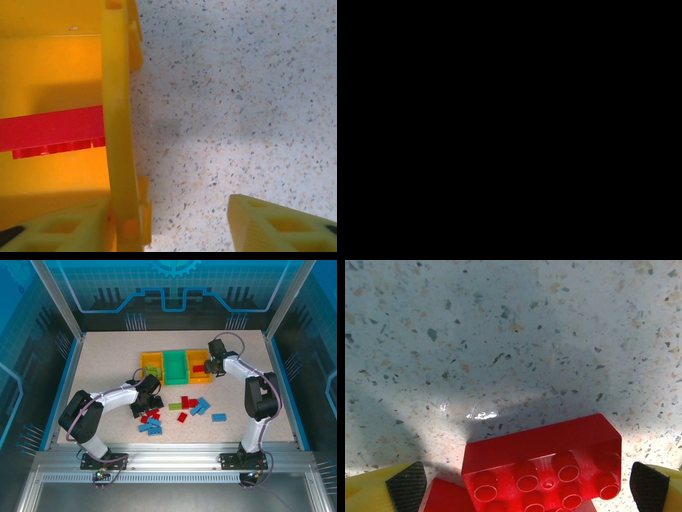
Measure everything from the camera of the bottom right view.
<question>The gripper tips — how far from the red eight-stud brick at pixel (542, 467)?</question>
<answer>approx 1.0 cm</answer>
